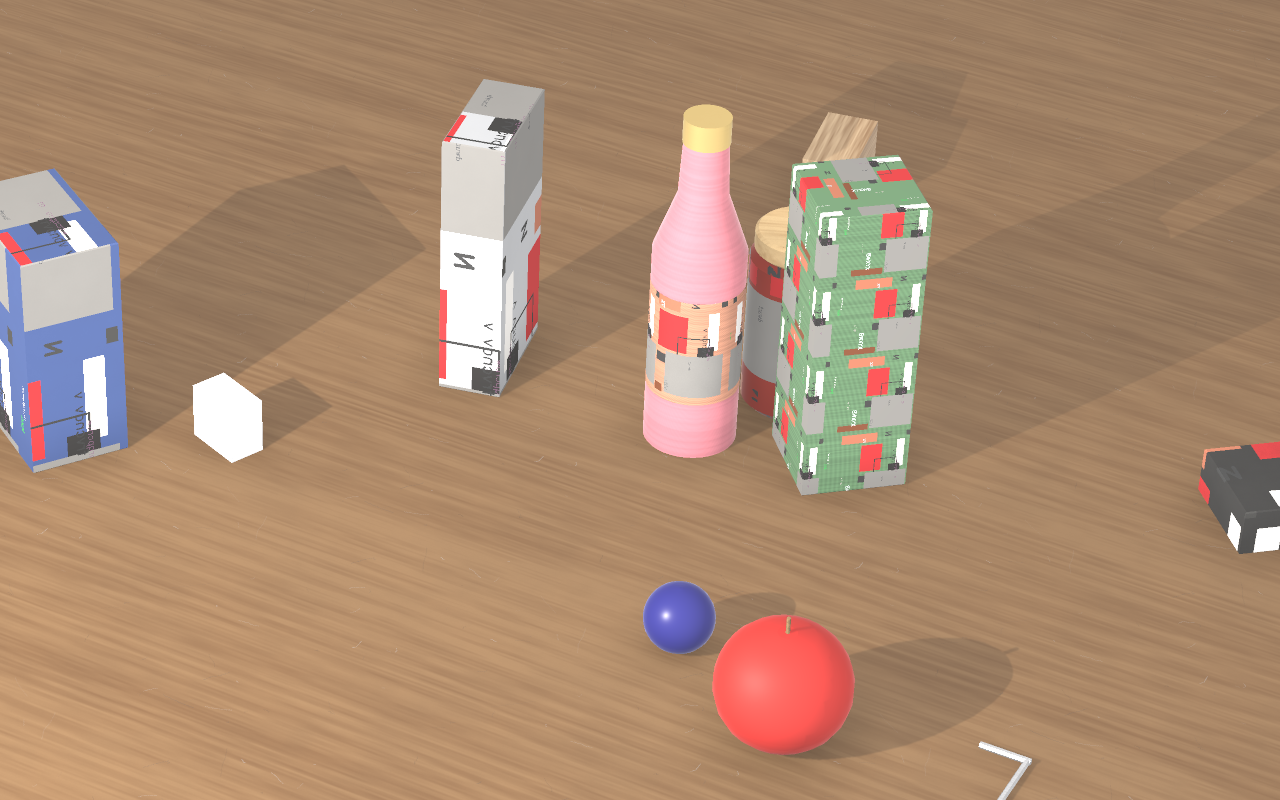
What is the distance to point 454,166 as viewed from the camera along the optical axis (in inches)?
86.52

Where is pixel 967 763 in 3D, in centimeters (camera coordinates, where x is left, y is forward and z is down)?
(-18.6, 199.3, 20.6)

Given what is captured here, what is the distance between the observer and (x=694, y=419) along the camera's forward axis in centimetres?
222.0

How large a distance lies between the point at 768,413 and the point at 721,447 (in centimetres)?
4.7

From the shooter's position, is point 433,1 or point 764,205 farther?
point 433,1

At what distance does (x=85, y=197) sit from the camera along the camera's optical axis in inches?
97.39

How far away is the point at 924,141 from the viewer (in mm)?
2591

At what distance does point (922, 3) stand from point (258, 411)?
0.802 metres

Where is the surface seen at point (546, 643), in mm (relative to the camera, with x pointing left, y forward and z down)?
(55, 2069, 143)

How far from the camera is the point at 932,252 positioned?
2.460 meters

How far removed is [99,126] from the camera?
2558mm

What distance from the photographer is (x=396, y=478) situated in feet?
7.229

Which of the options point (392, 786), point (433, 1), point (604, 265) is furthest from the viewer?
point (433, 1)

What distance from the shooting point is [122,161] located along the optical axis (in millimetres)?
2518

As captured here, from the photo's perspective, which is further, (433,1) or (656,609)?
(433,1)

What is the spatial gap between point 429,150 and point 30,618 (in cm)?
60.8

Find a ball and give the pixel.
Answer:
(679, 617)

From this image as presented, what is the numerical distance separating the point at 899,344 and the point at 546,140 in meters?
0.494
